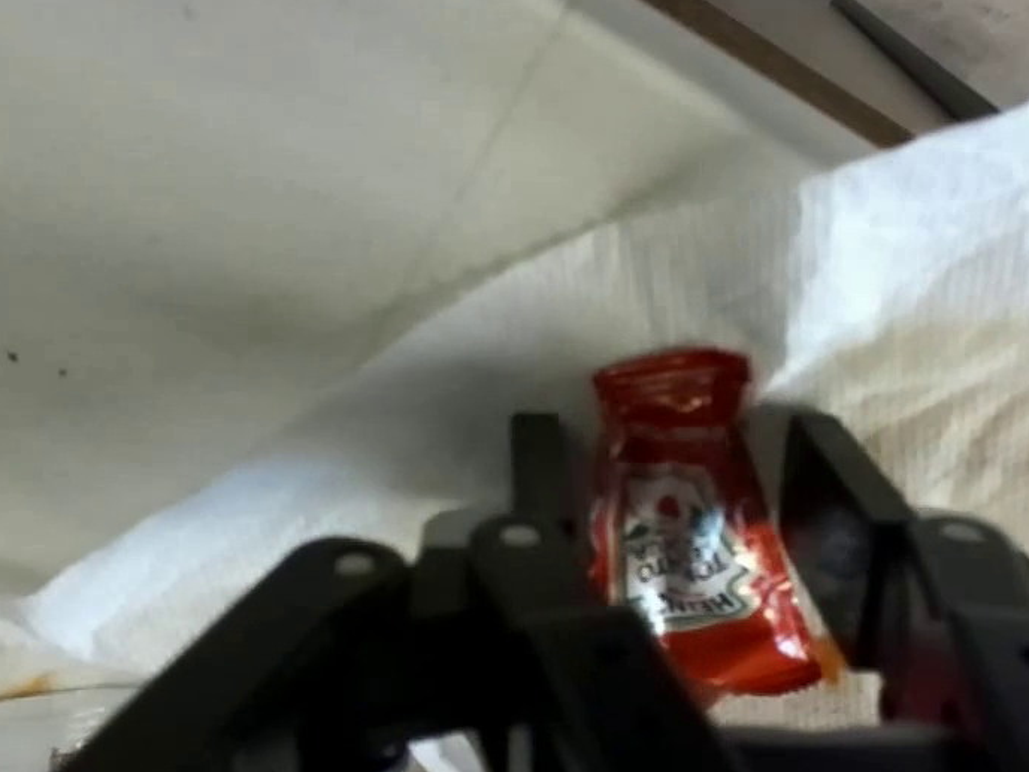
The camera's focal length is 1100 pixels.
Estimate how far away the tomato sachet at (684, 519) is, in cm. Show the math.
Real size ≈ 5.6 cm
Edges: (636, 357), (737, 693)
Apparent size = √((737 - 636)² + (693 - 357)²) = 351 px
Depth = focal length · real size / apparent size = 1100 · 5.6 / 351 = 17.5 cm
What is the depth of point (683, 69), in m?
0.146
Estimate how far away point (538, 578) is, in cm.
11.7
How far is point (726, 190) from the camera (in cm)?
15.1
